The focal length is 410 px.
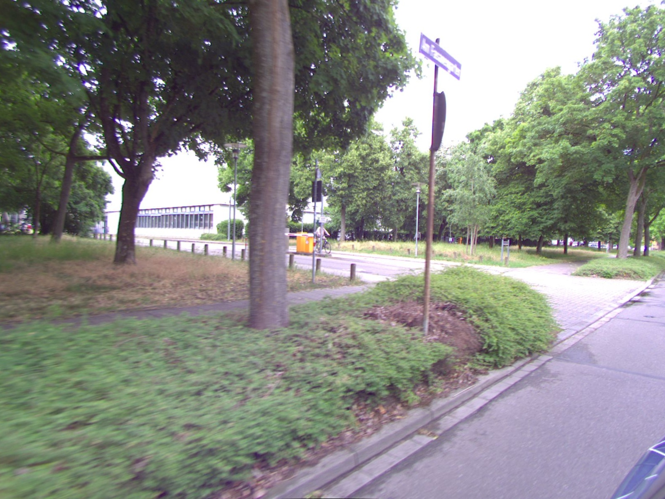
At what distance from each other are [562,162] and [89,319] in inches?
1061

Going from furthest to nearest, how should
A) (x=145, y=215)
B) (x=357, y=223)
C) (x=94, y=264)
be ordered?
1. (x=145, y=215)
2. (x=357, y=223)
3. (x=94, y=264)

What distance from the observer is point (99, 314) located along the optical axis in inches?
245

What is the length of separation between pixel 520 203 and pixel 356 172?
41.3 feet

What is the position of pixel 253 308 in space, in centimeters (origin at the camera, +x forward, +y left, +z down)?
(729, 140, 100)

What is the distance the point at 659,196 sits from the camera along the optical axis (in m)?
35.1

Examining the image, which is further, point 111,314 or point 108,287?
point 108,287

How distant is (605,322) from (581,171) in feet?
72.8

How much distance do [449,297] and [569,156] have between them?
23.6m

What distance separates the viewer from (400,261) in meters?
20.4

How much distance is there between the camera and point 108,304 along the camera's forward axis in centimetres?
698

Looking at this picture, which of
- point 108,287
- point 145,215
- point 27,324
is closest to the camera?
point 27,324

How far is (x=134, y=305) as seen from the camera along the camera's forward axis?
7.13 meters

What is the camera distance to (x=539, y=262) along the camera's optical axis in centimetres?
2411

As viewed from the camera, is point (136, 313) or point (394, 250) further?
point (394, 250)

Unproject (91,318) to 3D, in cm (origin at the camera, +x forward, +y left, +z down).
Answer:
(606, 354, 97)

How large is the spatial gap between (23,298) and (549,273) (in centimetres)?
1823

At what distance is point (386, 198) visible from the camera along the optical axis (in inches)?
1422

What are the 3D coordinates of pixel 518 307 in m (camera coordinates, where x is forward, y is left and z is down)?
(5.62, -2.53, 0.75)

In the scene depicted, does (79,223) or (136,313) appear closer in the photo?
(136,313)

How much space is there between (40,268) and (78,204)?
80.0 ft

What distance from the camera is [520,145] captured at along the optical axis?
921 inches

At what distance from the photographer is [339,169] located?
2978 cm
